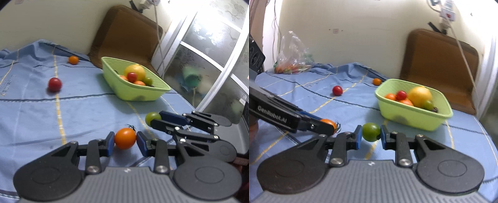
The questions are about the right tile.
**Where along the depth axis is the brown cushion at pixel <440, 65>, counting from the camera? (Unit: cm)**
The camera is 40.7 cm from the brown cushion at pixel <440, 65>.

**Depth to the point at <324, 44>, please. (Unit: cm)**
53.1 cm.

**So how far away from us is the green tomato at pixel <371, 132> in this picture? (Unit: cm)**
14.1 cm.

**Is it the basket at pixel <411, 116> or the point at <311, 81> that's farther from the camera?**
The point at <311, 81> is more distant.

**The point at <399, 154> closer than the point at <335, 117>? True or false?**
true

**Depth estimate for the point at <298, 80>, please. (Unit: cm)**
Somewhere near 39.5 cm.

**If I'm looking through this camera, how far away is the point at <381, 37>? (Unit: cm)**
45.3 cm or so.

**distance camera the point at <360, 42>
(Unit: cm)**
About 48.6 cm.

